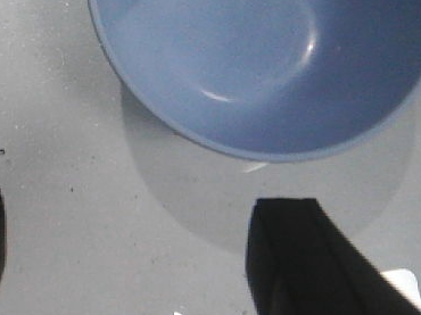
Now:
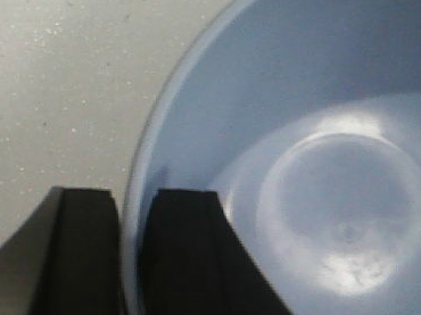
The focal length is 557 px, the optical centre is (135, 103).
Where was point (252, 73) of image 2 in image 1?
out of view
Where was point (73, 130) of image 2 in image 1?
out of view
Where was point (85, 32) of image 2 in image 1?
out of view
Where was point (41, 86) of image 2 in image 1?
out of view
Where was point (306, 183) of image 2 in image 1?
out of view
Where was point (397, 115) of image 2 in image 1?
out of view
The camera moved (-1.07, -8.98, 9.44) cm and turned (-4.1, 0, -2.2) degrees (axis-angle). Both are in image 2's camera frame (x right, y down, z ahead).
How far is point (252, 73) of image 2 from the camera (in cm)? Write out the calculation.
Same point in image 1: out of view, so can't triangulate
Depth ≈ 13.9 cm
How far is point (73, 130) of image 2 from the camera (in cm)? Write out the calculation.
Same point in image 1: out of view, so can't triangulate
Depth ≈ 16.4 cm
